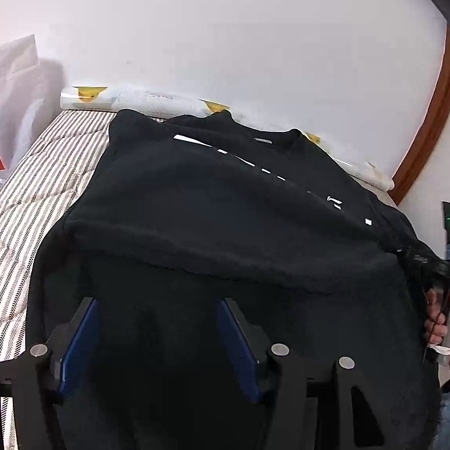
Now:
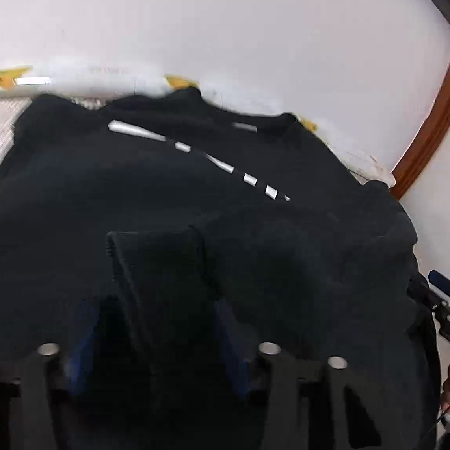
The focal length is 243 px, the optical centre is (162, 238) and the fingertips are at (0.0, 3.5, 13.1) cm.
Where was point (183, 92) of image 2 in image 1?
[219, 115]
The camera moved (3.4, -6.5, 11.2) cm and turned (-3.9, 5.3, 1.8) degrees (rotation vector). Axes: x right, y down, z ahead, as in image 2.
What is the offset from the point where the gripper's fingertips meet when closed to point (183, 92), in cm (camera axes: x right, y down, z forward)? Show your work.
Same point in image 1: (219, 115)
Lens distortion: too large to triangulate
Estimated depth ≈ 25.3 cm
Right of the camera ≈ 2.4 cm
Down from the camera ≈ -17.5 cm
From the fingertips = (right, down, depth) − fingertips = (2.4, -17.5, 25.3) − (0.0, 3.5, 13.1) = (2.4, -21.0, 12.2) cm
Would closing now pinch that exact spot? no
